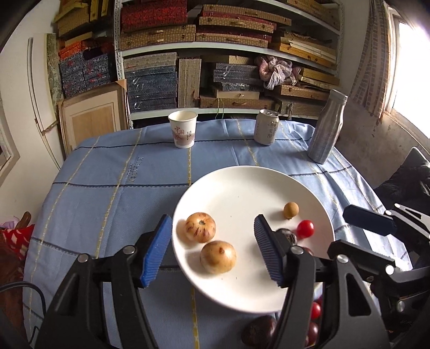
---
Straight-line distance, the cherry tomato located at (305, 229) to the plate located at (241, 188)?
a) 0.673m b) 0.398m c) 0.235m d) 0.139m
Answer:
d) 0.139m
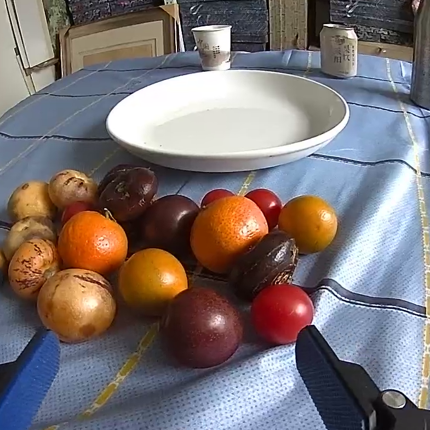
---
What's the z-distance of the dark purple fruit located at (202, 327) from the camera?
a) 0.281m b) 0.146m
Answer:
b) 0.146m
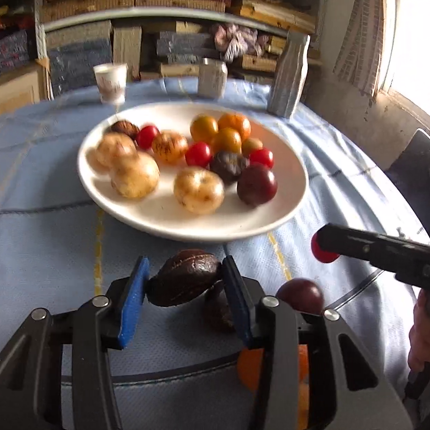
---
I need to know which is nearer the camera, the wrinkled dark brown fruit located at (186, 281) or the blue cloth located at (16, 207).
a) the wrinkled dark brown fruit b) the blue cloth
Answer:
a) the wrinkled dark brown fruit
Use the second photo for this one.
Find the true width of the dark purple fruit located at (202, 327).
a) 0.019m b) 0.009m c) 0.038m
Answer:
c) 0.038m
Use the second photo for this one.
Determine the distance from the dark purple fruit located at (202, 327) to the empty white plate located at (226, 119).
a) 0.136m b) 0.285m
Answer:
b) 0.285m
